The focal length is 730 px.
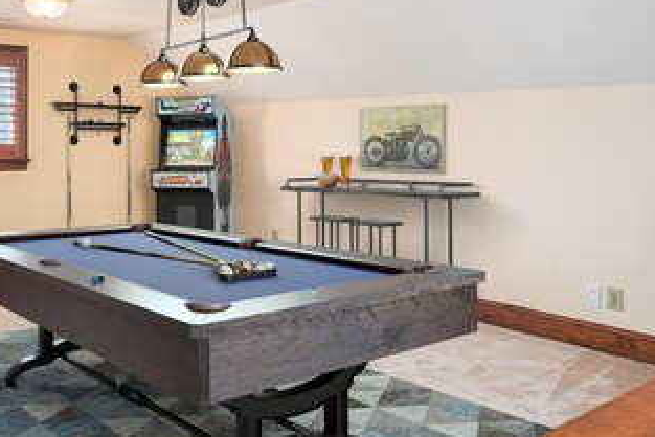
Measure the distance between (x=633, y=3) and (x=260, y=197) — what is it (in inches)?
146

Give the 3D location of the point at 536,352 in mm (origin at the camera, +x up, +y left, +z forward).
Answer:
(-785, -1194, 4607)

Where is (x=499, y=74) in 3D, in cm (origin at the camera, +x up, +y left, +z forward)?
(94, -107, 497)

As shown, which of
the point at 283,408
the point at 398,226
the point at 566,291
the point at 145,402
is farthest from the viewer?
the point at 398,226

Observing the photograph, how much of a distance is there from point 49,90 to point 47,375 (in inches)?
136

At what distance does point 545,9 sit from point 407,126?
4.88 ft

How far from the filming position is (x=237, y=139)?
279 inches

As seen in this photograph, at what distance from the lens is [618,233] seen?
182 inches

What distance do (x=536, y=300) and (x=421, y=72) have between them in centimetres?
172

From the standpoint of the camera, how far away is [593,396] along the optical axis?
3.87 meters

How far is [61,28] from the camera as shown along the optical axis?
6.14m

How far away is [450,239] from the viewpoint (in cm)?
527

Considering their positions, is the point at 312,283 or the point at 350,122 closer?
the point at 312,283

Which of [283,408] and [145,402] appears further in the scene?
[145,402]

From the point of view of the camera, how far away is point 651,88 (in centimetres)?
443

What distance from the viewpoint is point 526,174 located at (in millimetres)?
5024

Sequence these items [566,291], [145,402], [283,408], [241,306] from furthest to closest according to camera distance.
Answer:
1. [566,291]
2. [145,402]
3. [283,408]
4. [241,306]

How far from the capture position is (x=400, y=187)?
565cm

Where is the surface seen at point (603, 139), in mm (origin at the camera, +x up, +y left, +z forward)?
(474, -1583, 4650)

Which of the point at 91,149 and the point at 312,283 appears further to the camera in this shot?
the point at 91,149

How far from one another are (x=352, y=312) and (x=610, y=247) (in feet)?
9.12

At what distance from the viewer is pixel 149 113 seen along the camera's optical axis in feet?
23.4

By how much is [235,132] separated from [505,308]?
125 inches
